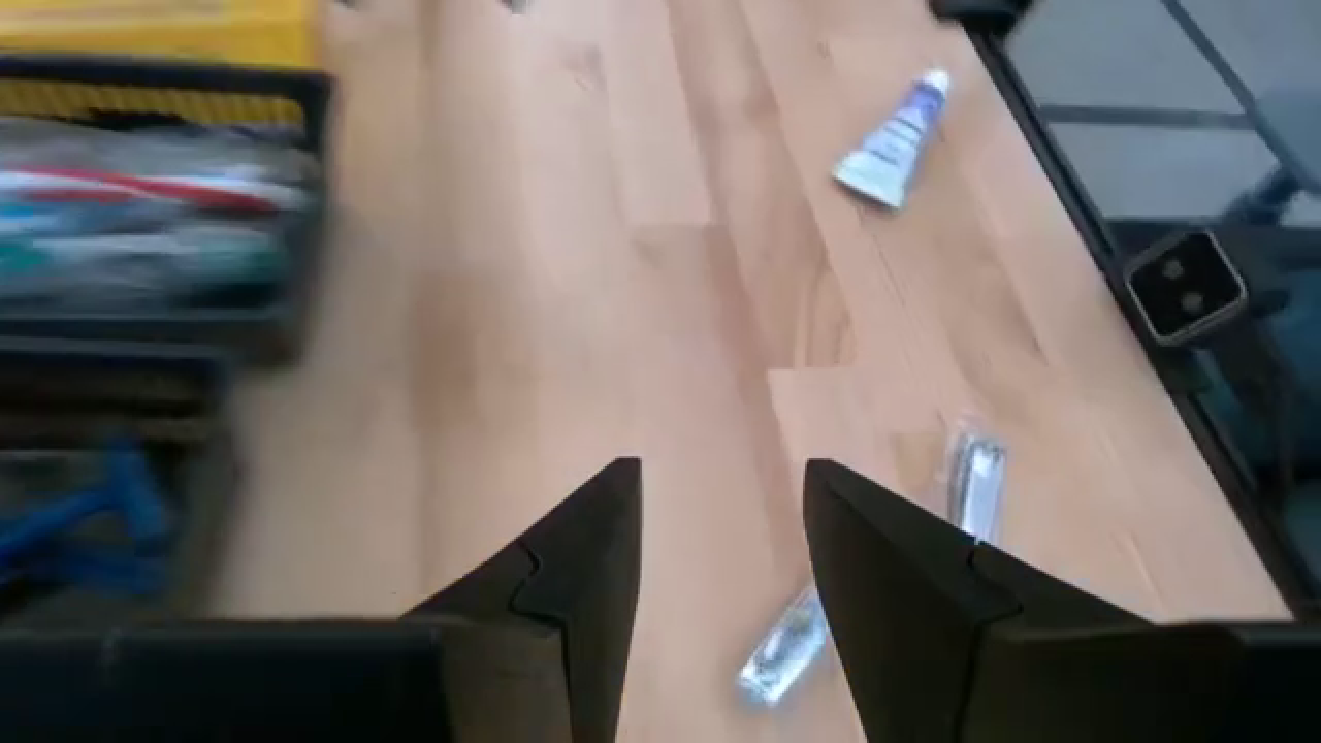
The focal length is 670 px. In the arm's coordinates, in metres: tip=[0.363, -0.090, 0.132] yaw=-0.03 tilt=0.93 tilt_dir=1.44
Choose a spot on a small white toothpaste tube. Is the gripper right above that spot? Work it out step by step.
Small white toothpaste tube: pixel (878, 168)
Where the gripper would land: (640, 653)
Gap right in the image ~ 0.114 m
Gap up in the image ~ 0.233 m
Image right, in the arm's axes = (cos(yaw), sin(yaw)) = (cos(-0.03), sin(-0.03)) = (1.000, -0.030)
Image up, in the arm's axes = (-sin(yaw), cos(yaw)) = (0.030, 1.000)
Move = gap right * image right + gap up * image up = 0.114 * (1.000, -0.030) + 0.233 * (0.030, 1.000) = (0.121, 0.230) m
Target = tip + move = (0.363, -0.090) + (0.121, 0.230) = (0.484, 0.140) m
Distance to move = sqrt(0.121**2 + 0.230**2) = 0.260 m
Lined up (within 0.02 m)? 0.260 >= 0.02, so no
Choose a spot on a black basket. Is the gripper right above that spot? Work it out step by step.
Black basket: pixel (116, 93)
Where the gripper would land: (640, 653)
Gap right in the image ~ -0.206 m
Gap up in the image ~ 0.179 m
Image right, in the arm's axes = (cos(yaw), sin(yaw)) = (cos(-0.03), sin(-0.03)) = (1.000, -0.030)
Image up, in the arm's axes = (-sin(yaw), cos(yaw)) = (0.030, 1.000)
Move = gap right * image right + gap up * image up = -0.206 * (1.000, -0.030) + 0.179 * (0.030, 1.000) = (-0.201, 0.185) m
Target = tip + move = (0.363, -0.090) + (-0.201, 0.185) = (0.162, 0.095) m
Distance to move = sqrt((-0.201)**2 + 0.185**2) = 0.273 m
Lined up (within 0.02 m)? 0.273 >= 0.02, so no
